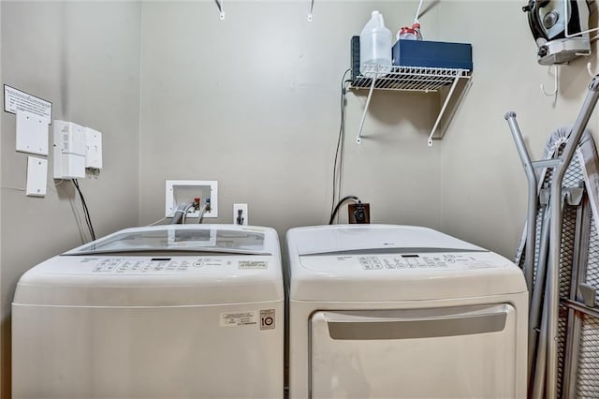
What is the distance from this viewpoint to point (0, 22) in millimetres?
771

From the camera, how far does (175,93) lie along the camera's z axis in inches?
62.0

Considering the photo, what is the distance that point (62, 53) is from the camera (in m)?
1.01

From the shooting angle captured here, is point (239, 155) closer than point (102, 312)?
No

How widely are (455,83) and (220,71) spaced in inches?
45.2

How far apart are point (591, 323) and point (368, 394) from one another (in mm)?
645

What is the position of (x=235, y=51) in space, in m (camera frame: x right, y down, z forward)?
(-0.33, -0.76, 1.59)

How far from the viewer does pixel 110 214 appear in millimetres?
1321

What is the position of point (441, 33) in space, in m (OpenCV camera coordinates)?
(0.77, -0.90, 1.66)

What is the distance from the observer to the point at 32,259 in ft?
2.88

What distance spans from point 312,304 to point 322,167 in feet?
3.27

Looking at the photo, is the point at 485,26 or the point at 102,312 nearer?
the point at 102,312

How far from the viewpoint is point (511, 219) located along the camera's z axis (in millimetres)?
1165

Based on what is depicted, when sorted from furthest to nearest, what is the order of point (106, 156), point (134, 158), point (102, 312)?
1. point (134, 158)
2. point (106, 156)
3. point (102, 312)

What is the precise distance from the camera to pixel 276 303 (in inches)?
28.7

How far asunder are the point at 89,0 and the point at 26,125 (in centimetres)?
62

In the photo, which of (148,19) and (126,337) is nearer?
(126,337)

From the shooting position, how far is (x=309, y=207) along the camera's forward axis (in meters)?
1.62

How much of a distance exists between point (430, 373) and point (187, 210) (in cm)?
124

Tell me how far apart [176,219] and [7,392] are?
2.58ft

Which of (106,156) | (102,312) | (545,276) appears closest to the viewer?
(102,312)

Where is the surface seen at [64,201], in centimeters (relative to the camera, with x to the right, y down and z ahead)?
(-78, 1, 102)

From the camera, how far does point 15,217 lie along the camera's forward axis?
823mm
